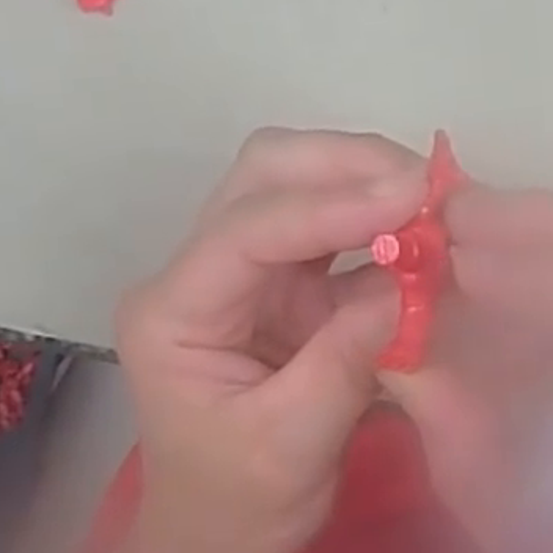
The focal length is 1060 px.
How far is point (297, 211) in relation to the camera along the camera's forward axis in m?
0.223

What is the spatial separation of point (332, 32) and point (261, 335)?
0.432 ft

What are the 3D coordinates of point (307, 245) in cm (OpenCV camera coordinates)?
(0.6, -0.7, 22.3)

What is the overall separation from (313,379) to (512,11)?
172 mm

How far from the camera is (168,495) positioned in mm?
263

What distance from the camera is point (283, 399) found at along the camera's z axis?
241mm

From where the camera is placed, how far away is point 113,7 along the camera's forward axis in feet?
1.188

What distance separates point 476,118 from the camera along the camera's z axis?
0.348 m

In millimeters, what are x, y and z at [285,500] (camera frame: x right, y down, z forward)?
(2, 50, 240)

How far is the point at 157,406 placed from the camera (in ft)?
0.823

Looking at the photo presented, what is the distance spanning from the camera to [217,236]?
0.233m

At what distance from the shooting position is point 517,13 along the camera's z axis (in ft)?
1.149

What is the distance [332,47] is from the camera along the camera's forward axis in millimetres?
355

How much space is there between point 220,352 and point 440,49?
0.154m

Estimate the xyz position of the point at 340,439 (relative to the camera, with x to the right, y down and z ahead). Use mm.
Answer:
(14, 37, 240)
